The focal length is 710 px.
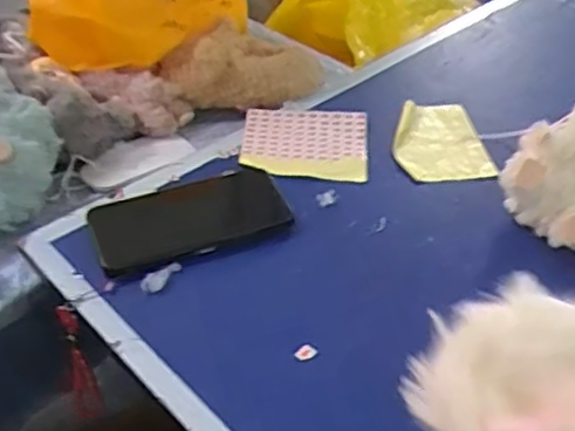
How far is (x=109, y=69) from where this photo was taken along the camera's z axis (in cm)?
72.3

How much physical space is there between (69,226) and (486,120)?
42.2 centimetres

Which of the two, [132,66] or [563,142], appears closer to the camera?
[563,142]

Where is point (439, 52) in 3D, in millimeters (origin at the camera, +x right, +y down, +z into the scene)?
(178, -191, 829)

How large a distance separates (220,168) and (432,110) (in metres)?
0.233

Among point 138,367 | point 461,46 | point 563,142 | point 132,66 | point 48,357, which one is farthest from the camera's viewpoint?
point 461,46

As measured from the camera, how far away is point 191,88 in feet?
2.430

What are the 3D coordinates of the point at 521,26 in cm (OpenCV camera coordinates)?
(29.6, -23.9, 89.6)

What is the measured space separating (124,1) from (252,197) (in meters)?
0.326

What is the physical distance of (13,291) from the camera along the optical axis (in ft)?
1.911

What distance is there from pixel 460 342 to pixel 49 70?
59.6 cm

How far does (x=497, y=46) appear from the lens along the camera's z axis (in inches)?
33.58

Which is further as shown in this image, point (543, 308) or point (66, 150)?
point (66, 150)

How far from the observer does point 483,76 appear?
0.786 m

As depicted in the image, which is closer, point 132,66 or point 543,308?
point 543,308

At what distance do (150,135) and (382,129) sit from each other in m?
0.235

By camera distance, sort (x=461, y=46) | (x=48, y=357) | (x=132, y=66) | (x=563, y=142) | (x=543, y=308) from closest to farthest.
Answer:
(x=543, y=308) < (x=563, y=142) < (x=48, y=357) < (x=132, y=66) < (x=461, y=46)

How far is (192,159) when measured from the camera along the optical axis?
0.675 metres

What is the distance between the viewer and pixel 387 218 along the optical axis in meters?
0.626

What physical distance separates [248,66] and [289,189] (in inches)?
6.34

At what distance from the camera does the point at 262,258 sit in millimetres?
581

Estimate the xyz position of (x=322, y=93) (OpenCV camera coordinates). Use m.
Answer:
(0.037, -0.129, 0.751)

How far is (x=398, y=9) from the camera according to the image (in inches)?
39.27
